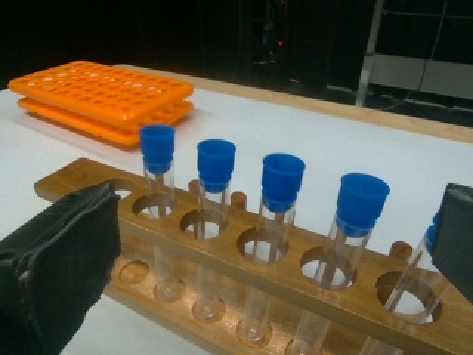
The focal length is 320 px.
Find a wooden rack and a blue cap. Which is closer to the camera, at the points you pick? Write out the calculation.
Wooden rack: at (458, 335), depth ~ 10.7 cm
Blue cap: at (218, 151), depth ~ 13.6 cm
Depths: 10.7 < 13.6
Closer to the camera: wooden rack
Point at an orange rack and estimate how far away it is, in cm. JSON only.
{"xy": [102, 99], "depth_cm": 38.7}
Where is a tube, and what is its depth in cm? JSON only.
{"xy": [365, 191], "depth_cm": 10.7}
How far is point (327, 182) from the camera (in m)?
0.323
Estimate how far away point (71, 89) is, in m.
0.417
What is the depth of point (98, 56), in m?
1.443
